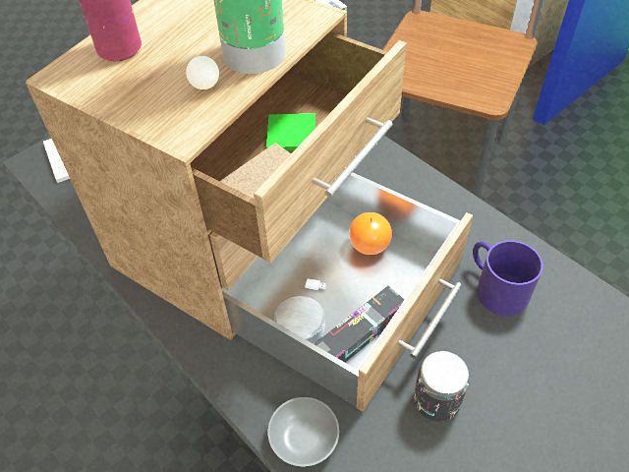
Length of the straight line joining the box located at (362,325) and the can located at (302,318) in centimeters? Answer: around 10 centimeters
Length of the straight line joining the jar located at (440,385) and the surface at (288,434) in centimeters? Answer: around 25 centimeters
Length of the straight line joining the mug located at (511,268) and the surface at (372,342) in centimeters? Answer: around 29 centimeters
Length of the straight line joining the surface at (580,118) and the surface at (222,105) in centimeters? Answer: around 207 centimeters
